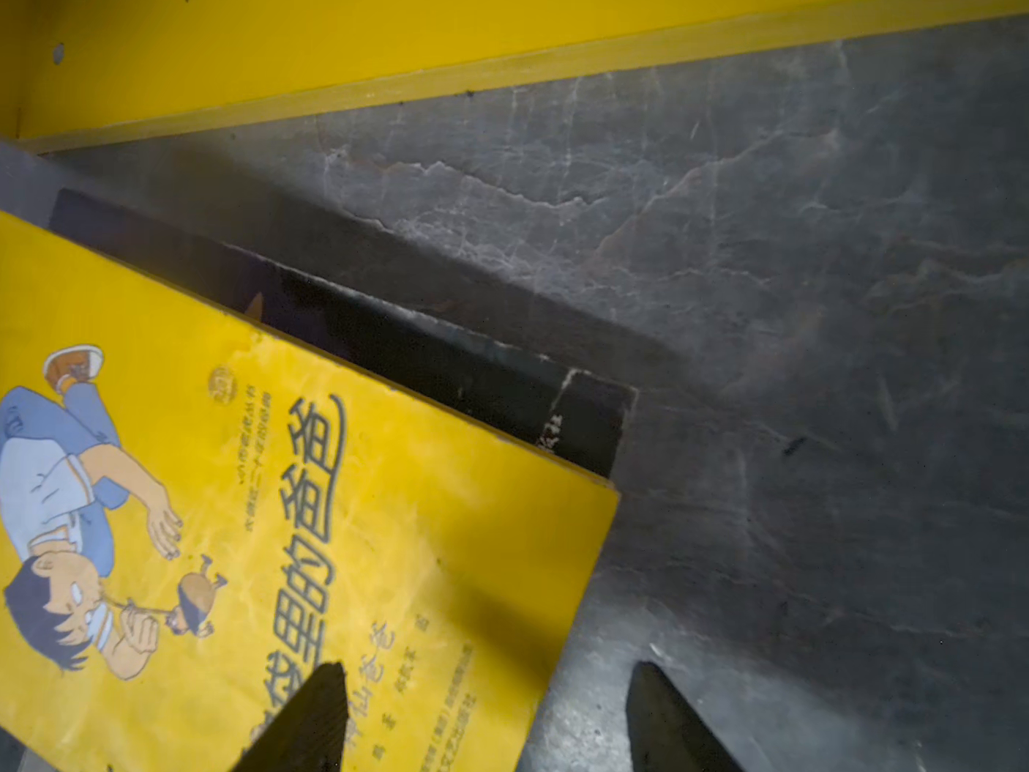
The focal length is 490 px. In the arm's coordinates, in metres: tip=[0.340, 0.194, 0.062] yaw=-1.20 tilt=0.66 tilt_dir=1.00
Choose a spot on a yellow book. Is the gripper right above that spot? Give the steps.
Yellow book: pixel (186, 516)
Going straight down, the gripper lands at: (510, 655)
Gap right in the picture ≈ -0.091 m
Gap up in the picture ≈ 0.026 m
Picture right, in the arm's axes = (cos(yaw), sin(yaw)) = (cos(-1.20), sin(-1.20)) = (0.362, -0.932)
Picture up, in the arm's axes = (-sin(yaw), cos(yaw)) = (0.932, 0.362)
Move = gap right · picture right + gap up · picture up = -0.091 · (0.362, -0.932) + 0.026 · (0.932, 0.362) = (-0.009, 0.094) m
Goal = tip + move = (0.340, 0.194) + (-0.009, 0.094) = (0.331, 0.288) m
Distance to move = √((-0.009)² + 0.094²) = 0.094 m
Lined up (within 0.02 m)? 0.094 ≥ 0.02, so no
